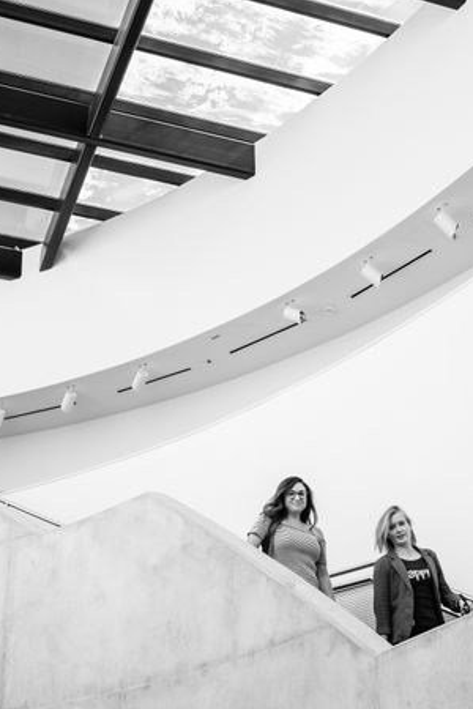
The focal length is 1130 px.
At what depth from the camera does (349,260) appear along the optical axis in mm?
12472

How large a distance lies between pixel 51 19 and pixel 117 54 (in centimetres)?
79

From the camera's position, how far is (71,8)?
1238 centimetres

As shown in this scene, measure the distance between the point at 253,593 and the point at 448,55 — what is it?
24.3ft

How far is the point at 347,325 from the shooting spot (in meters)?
14.2

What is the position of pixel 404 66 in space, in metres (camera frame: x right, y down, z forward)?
(1.78, -3.05, 12.42)

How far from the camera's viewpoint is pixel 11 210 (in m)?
15.8

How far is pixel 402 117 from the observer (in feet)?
40.0

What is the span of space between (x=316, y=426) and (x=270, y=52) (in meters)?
4.29

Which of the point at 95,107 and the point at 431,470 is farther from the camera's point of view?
the point at 95,107

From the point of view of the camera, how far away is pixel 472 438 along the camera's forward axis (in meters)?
9.79

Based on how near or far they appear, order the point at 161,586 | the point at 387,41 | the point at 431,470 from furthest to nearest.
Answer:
the point at 387,41 → the point at 431,470 → the point at 161,586

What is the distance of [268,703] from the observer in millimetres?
5806

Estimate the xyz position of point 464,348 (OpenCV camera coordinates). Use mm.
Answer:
(2015, -38, 10141)

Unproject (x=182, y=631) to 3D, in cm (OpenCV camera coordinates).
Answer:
(-32, 162, 649)

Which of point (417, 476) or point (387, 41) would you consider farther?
point (387, 41)

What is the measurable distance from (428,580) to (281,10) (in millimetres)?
7229

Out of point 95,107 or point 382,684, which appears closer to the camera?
point 382,684

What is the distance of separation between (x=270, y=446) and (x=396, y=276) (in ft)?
7.87

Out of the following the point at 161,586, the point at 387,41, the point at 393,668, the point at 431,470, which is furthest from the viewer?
the point at 387,41

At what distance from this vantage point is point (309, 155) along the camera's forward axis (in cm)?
1360

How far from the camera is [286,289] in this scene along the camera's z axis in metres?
13.2

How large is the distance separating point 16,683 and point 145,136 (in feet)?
26.4
